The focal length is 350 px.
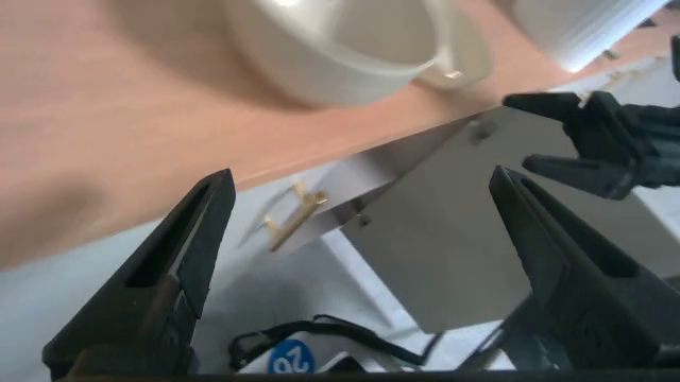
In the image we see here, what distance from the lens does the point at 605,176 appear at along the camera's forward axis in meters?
0.266

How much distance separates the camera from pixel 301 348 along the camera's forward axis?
665mm

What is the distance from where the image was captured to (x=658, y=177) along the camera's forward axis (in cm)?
26.0

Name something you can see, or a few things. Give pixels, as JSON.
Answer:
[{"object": "deep bowl", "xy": [340, 53]}]

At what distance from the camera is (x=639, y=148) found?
0.264 m
